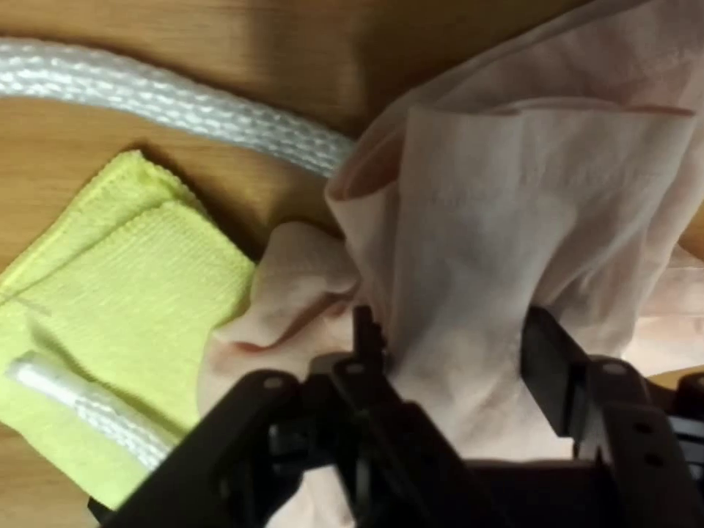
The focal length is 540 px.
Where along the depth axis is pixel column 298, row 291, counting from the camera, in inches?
7

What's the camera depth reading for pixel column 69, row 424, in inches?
9

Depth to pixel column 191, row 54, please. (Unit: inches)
6

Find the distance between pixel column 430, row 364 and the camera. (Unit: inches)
6

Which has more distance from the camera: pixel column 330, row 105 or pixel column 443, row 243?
pixel column 330, row 105

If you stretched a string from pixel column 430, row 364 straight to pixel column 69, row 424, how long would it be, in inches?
7

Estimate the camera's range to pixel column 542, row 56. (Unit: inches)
5

